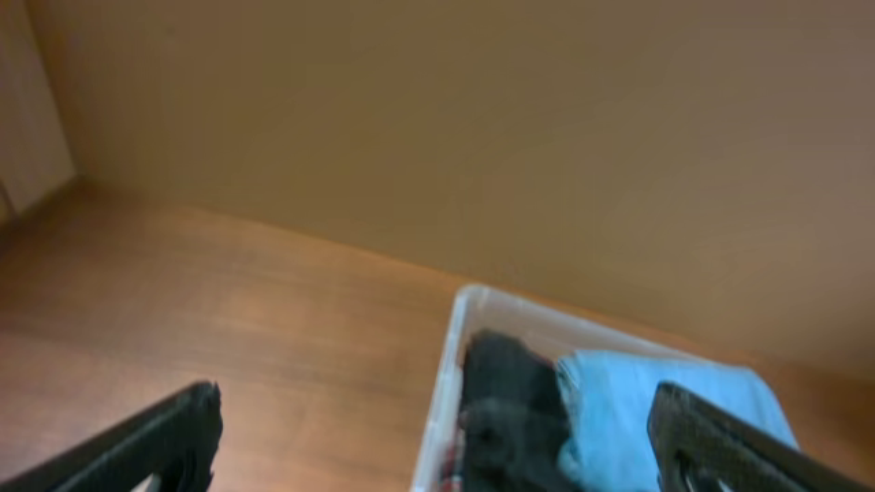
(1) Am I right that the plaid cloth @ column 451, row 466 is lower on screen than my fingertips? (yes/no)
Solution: Yes
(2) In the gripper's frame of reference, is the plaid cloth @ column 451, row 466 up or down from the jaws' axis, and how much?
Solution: 11.4 inches down
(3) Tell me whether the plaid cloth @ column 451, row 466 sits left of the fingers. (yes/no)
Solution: No
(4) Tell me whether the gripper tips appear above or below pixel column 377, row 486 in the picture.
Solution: Above
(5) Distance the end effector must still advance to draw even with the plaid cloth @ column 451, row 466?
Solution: Roughly 8.1 inches
